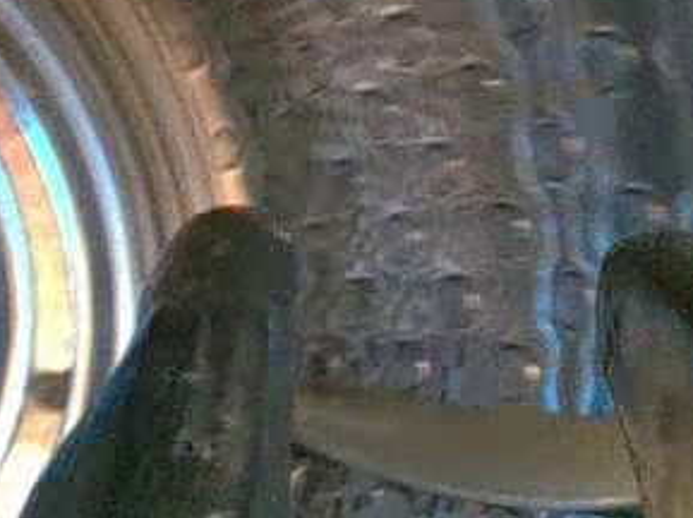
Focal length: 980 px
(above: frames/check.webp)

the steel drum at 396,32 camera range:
0.40 meters.
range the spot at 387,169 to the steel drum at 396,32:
0.06 meters.
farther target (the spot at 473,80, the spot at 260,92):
The spot at 260,92.
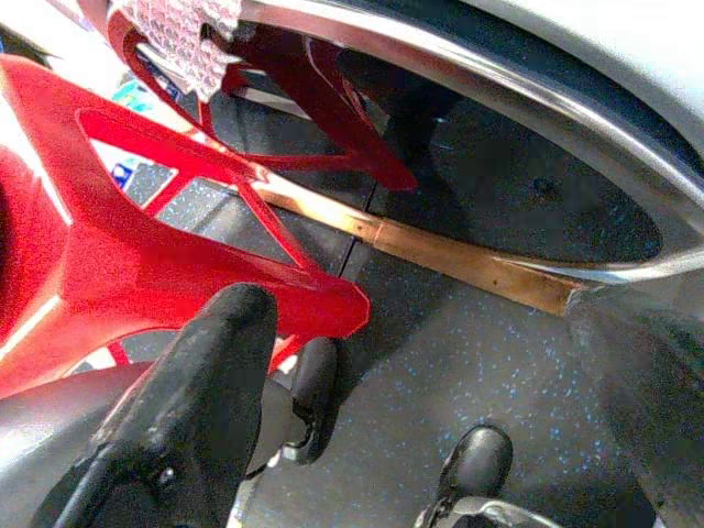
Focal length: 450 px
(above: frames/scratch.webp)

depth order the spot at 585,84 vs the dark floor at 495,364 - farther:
The dark floor at 495,364.
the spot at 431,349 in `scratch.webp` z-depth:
0.62 meters.
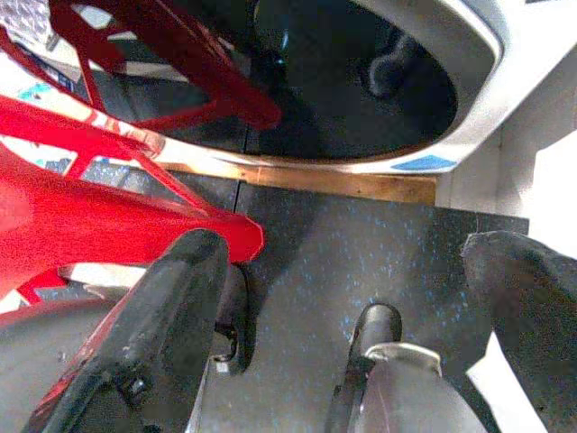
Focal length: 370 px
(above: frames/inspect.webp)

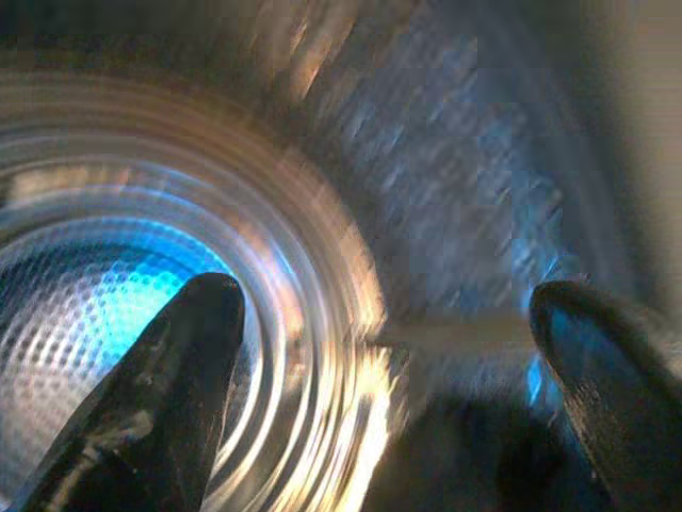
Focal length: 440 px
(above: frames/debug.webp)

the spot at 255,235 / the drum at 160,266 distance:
0.11 meters.
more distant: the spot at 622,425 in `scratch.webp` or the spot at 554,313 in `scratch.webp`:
The spot at 554,313 in `scratch.webp`.
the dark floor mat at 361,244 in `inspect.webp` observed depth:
0.60 meters.
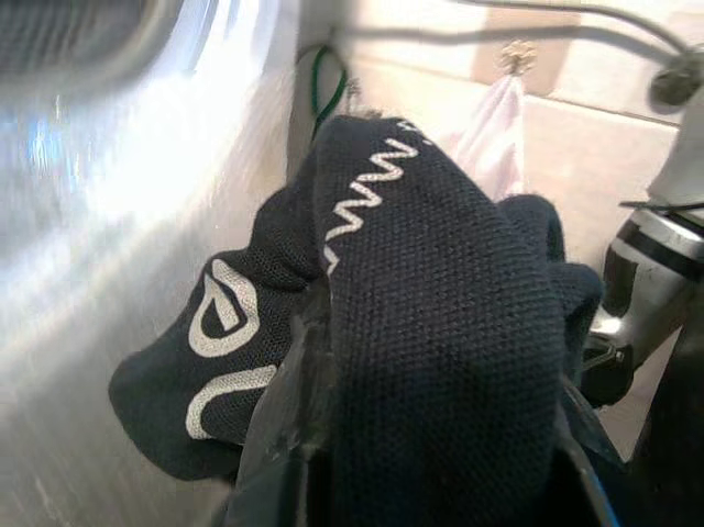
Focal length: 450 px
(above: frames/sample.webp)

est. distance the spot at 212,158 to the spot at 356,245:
0.25 meters.
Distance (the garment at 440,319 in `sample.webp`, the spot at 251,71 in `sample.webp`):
0.29 meters.
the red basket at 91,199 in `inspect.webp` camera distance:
0.33 meters.
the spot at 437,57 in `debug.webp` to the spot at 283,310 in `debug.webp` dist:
0.33 meters.
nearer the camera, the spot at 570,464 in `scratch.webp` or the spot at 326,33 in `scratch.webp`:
The spot at 326,33 in `scratch.webp`.
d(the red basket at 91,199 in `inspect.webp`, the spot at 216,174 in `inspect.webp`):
0.39 meters.
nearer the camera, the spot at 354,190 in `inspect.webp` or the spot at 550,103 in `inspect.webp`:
The spot at 550,103 in `inspect.webp`.
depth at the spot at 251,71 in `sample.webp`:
0.30 meters.
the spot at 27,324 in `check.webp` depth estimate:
0.51 meters.
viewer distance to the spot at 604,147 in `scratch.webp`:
0.16 meters.
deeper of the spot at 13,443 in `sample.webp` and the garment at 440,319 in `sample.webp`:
The spot at 13,443 in `sample.webp`.
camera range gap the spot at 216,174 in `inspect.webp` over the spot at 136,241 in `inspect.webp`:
0.32 meters.
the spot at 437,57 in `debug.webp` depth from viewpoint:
0.37 meters.
